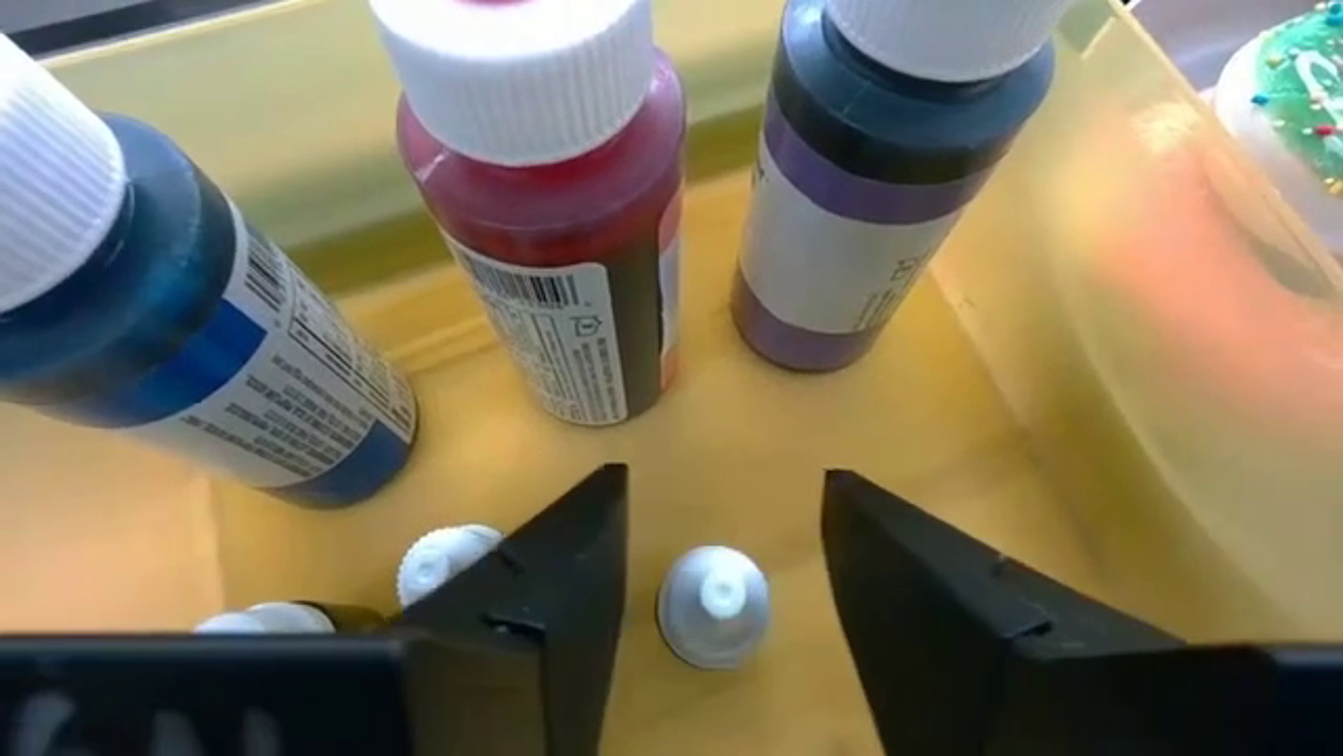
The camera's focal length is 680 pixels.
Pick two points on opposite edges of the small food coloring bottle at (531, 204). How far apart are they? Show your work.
Physical span ≈ 3.0 cm
Opposite edges: (439, 223), (681, 174)
Apparent span = √((681 − 439)² + (223 − 174)²) = 247 px
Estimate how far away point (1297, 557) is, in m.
0.101
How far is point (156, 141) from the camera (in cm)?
7.7
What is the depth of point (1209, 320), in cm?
10.8
